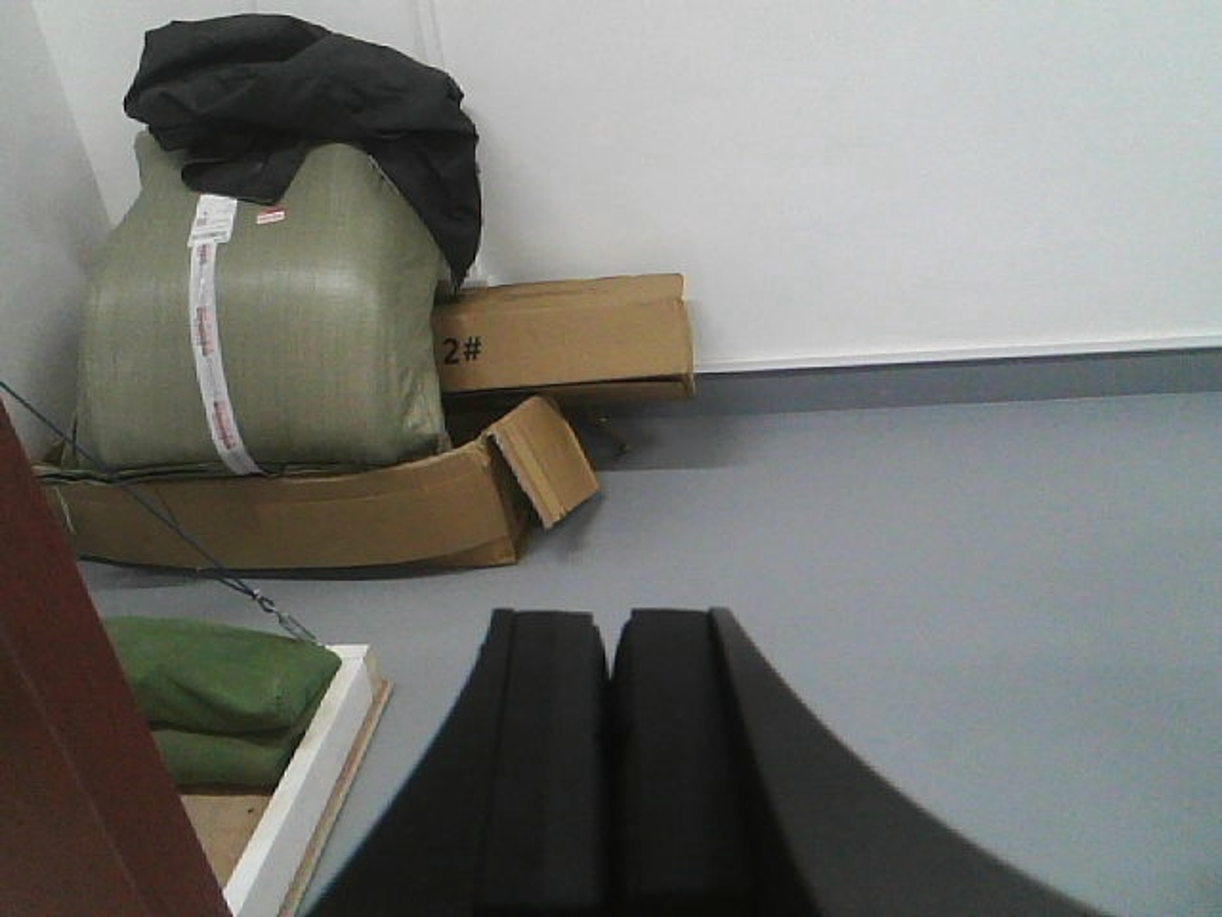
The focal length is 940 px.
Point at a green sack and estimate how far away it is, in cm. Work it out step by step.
Location: (201, 677)
Endpoints: (212, 731), (224, 625)
Size in the image = √((224 - 212)² + (731 - 625)²) = 107 px
Physical size ≈ 15.2 cm
Depth = focal length · physical size / size in the image = 940 · 15.2 / 107 = 133.5 cm
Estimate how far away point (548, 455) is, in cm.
173.4
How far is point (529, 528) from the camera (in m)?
1.827
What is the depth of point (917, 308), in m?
1.981
